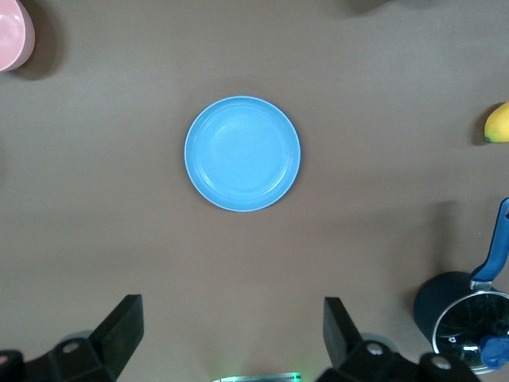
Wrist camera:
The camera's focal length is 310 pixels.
In this picture, how far from the camera is the blue plate @ <242, 147>? Tell me briefly. The range from the camera to the blue plate @ <242, 147> is 21.5 inches.
Within 1.8 inches, is the end effector aimed at the blue plate @ <242, 147>? no
